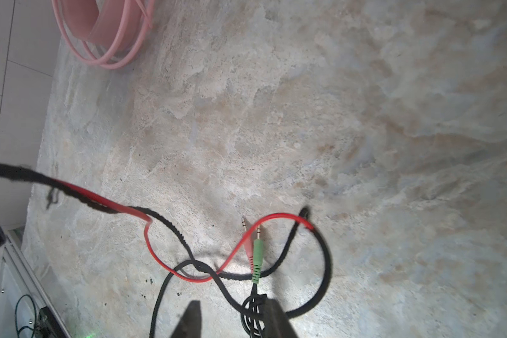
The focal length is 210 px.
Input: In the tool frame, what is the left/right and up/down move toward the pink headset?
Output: Shift it 12.7 centimeters left and 13.1 centimeters up.
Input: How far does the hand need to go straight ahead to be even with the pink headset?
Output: Close to 21.5 centimeters.
